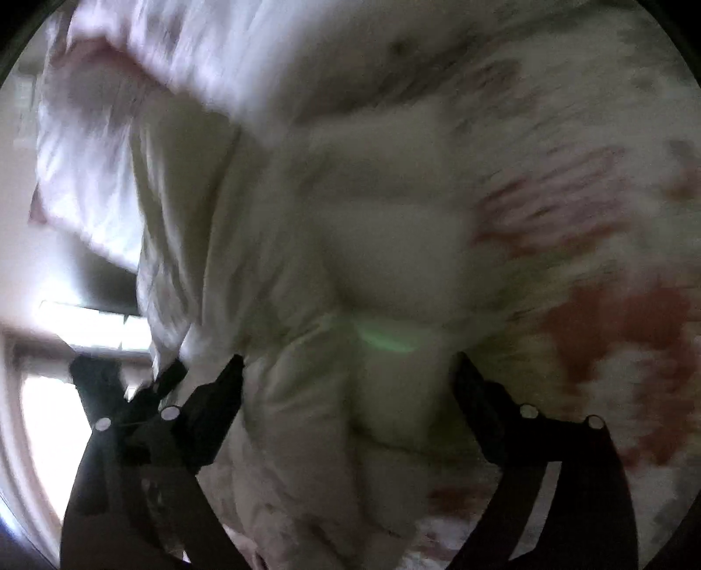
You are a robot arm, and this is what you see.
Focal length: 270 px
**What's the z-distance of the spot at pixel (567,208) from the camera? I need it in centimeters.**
7.7 cm

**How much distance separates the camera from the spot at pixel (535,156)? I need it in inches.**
3.4 in

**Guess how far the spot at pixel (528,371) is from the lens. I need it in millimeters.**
85 mm

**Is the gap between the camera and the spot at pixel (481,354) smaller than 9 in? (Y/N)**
Y

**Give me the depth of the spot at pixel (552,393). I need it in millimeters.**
76 mm

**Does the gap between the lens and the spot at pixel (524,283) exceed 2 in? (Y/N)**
Y

